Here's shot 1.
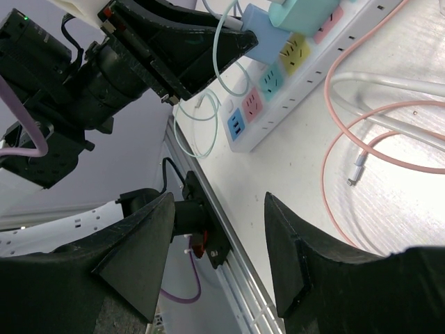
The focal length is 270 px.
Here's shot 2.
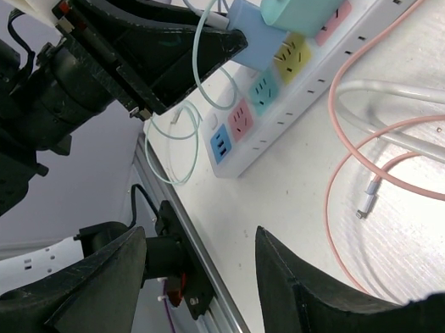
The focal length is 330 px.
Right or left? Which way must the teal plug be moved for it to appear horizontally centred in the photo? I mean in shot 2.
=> left
